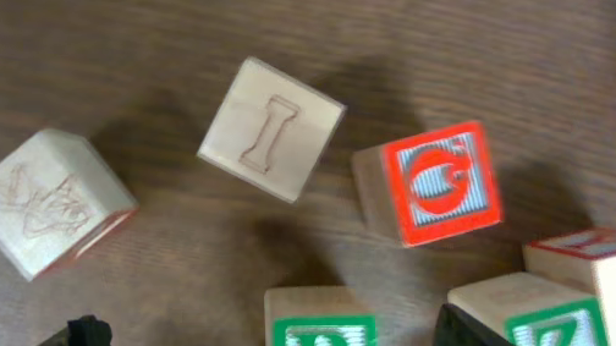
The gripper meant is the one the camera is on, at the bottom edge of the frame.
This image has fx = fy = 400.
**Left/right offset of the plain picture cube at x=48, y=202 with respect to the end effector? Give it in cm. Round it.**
6 cm to the left.

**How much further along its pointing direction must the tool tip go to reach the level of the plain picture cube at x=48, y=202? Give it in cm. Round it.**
3 cm.

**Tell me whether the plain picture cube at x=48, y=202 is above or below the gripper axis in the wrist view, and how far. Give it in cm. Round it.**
2 cm up.

